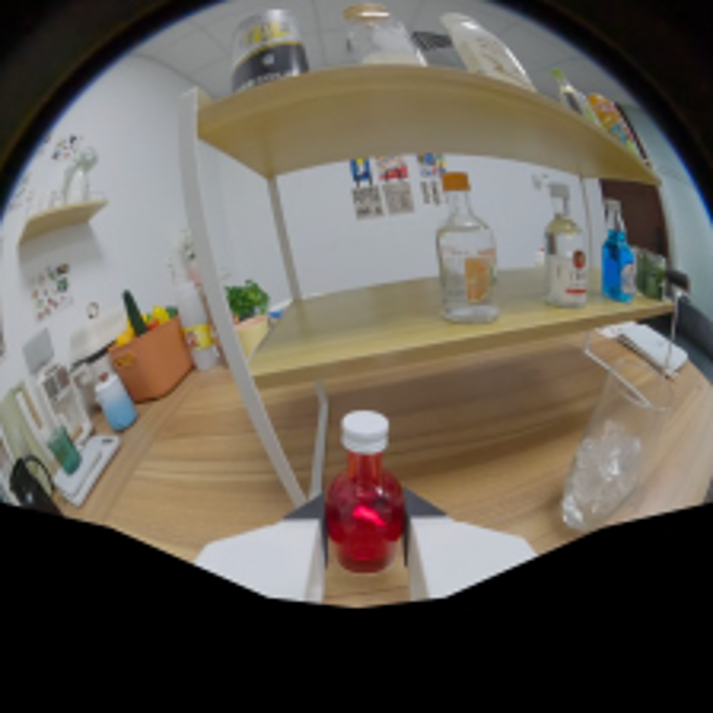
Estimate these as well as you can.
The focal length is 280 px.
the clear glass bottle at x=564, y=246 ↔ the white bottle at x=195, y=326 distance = 67 cm
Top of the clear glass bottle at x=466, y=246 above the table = 25 cm
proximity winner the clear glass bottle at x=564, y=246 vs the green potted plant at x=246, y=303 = the clear glass bottle
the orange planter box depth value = 49 cm
